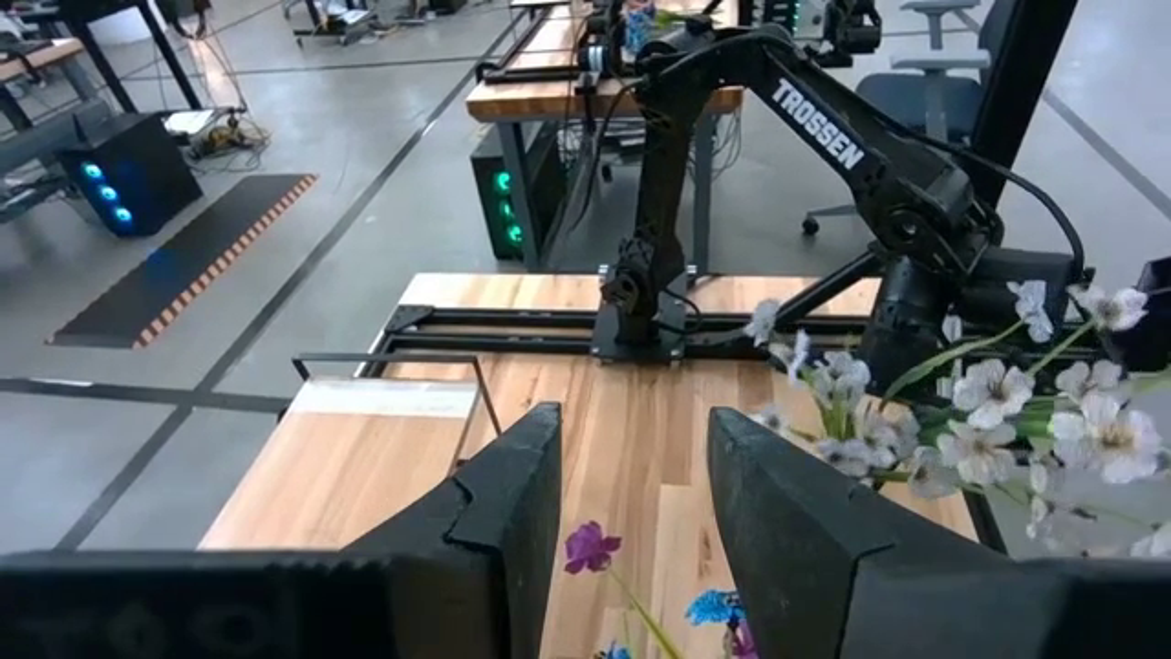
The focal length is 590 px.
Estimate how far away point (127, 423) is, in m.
2.026
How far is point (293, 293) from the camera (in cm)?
251.6
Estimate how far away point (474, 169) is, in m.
2.199
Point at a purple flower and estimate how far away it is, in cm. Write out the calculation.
Pixel: (591, 546)
Edge pixels: (592, 522), (592, 570)
Span in pixels = 570 - 522 = 48 px
Real span: about 2.8 cm
Depth = focal length * real span / span in pixels = 590 * 2.8 / 48 = 34.4 cm
